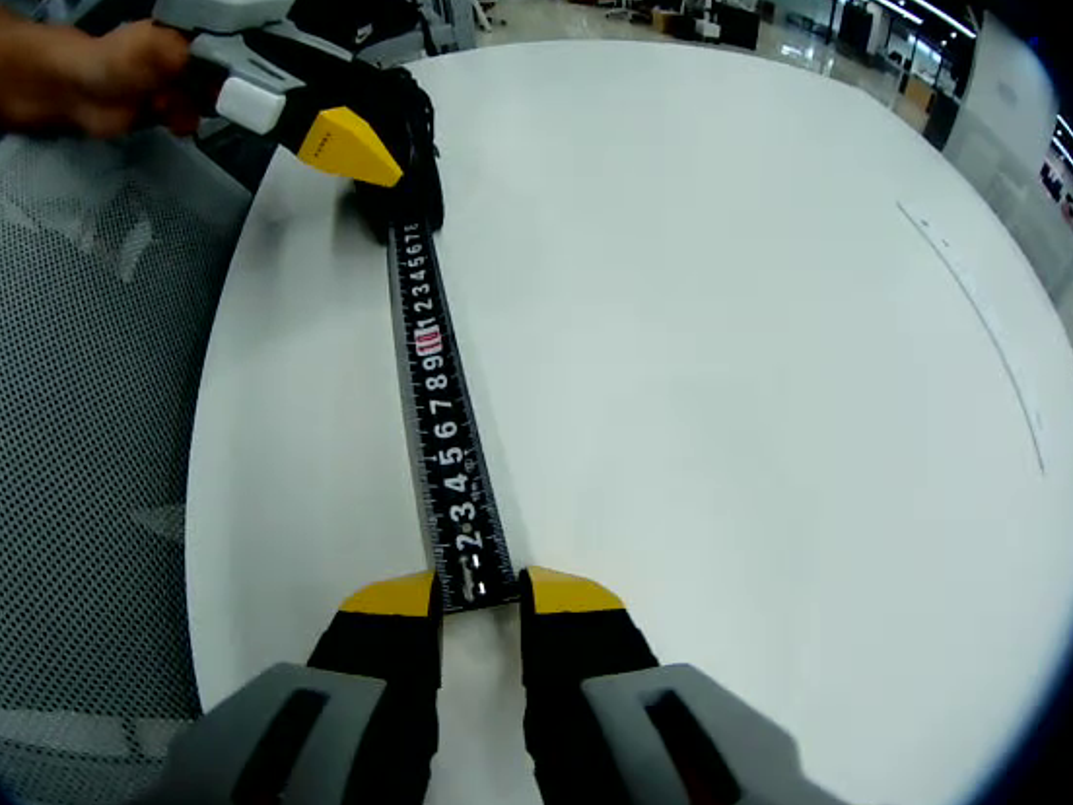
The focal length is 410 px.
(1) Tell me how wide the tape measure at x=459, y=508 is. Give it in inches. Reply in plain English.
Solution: Measured across, the tape measure at x=459, y=508 comes to 1.0 inches.
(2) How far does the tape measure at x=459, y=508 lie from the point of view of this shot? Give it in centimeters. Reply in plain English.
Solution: From the viewpoint of this photo, the tape measure at x=459, y=508 is 12.7 centimeters away.
